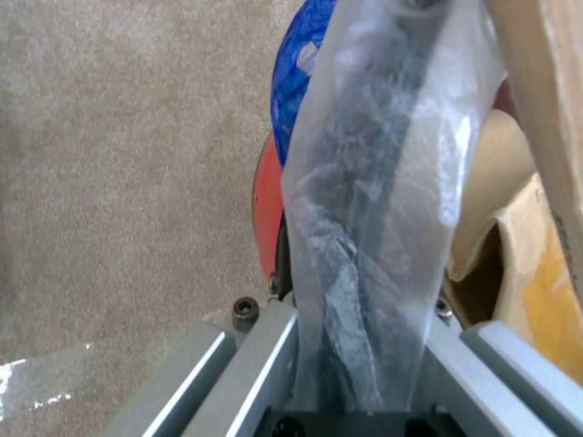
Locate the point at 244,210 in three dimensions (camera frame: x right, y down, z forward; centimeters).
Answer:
(-6.5, -0.8, 41.8)

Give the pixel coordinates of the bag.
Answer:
(376,212)

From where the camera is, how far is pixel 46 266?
13.57 inches

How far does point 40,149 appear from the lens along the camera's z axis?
362 mm

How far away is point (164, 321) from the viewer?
14.41 inches

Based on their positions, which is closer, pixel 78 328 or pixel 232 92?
pixel 78 328

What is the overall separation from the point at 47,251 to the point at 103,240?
0.058 metres

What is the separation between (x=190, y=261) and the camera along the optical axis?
385mm

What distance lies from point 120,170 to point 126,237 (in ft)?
0.218

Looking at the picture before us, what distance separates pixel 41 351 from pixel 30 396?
0.112ft

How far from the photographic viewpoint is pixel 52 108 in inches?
14.66

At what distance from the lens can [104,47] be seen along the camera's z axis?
0.395 m

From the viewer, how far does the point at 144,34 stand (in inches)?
16.08

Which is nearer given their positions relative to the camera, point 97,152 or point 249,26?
point 97,152

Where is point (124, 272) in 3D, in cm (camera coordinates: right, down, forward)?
(-20.7, 5.1, 36.7)

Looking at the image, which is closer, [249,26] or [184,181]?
[184,181]

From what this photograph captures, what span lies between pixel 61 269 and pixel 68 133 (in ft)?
0.427

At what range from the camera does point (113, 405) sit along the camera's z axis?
0.340m
